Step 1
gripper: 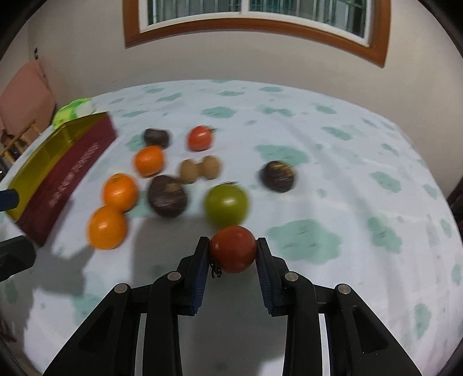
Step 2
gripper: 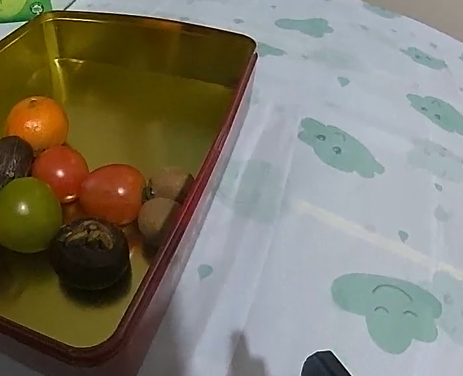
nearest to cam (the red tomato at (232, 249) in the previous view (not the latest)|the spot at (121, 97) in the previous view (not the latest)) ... The red tomato at (232, 249) in the previous view (not the latest).
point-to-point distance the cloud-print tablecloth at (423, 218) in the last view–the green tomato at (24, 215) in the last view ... 24 cm.
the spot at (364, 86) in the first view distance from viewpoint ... 65 cm.
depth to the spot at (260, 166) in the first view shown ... 21 cm.
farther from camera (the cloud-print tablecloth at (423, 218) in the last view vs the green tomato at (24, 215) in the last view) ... The cloud-print tablecloth.
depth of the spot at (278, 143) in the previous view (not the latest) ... 24 cm.
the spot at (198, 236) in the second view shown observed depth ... 21 cm.
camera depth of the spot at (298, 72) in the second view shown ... 34 cm.
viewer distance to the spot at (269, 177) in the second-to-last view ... 18 cm.
